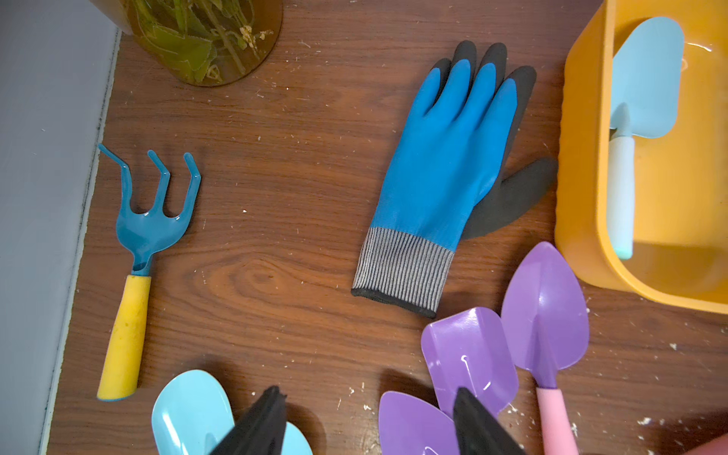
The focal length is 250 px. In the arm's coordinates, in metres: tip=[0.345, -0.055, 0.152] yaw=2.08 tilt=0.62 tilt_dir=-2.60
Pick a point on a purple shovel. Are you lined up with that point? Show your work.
Purple shovel: pixel (466, 353)
Where the gripper would land, going straight down: (368, 327)
Gap right in the picture ≈ 0.081 m
Gap up in the picture ≈ -0.017 m
Picture right, in the arm's axes = (cos(yaw), sin(yaw)) = (cos(2.08), sin(2.08)) = (-0.487, 0.873)
Picture up, in the arm's axes = (-sin(yaw), cos(yaw)) = (-0.873, -0.487)
Move = gap right × picture right + gap up × picture up = 0.081 × (-0.487, 0.873) + (-0.017) × (-0.873, -0.487) = (-0.025, 0.079) m
Target = tip + move = (0.345, -0.055) + (-0.025, 0.079) = (0.320, 0.024) m
Length of the move = √((-0.025)² + 0.079²) = 0.083 m
Lined up (within 0.02 m)? 0.083 ≥ 0.02, so no
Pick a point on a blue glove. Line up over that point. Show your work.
Blue glove: pixel (443, 173)
Where the gripper would land, going straight down: (368, 327)
Gap right in the picture ≈ 0.069 m
Gap up in the picture ≈ 0.128 m
Picture right, in the arm's axes = (cos(yaw), sin(yaw)) = (cos(2.08), sin(2.08)) = (-0.487, 0.873)
Picture up, in the arm's axes = (-sin(yaw), cos(yaw)) = (-0.873, -0.487)
Move = gap right × picture right + gap up × picture up = 0.069 × (-0.487, 0.873) + 0.128 × (-0.873, -0.487) = (-0.145, -0.002) m
Target = tip + move = (0.345, -0.055) + (-0.145, -0.002) = (0.200, -0.057) m
Length of the move = √((-0.145)² + (-0.002)²) = 0.145 m
Lined up before the move (within 0.02 m)? 0.145 ≥ 0.02, so no
